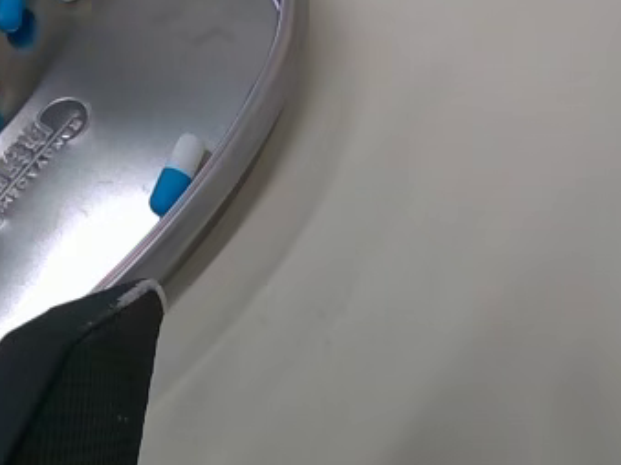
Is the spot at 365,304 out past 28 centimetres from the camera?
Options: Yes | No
No

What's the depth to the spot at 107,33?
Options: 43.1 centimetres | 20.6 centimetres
20.6 centimetres

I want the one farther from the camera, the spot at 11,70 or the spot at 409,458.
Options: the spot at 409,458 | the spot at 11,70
the spot at 11,70

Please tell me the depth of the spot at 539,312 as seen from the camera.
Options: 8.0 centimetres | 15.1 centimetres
15.1 centimetres

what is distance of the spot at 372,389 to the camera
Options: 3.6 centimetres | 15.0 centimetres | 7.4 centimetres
15.0 centimetres

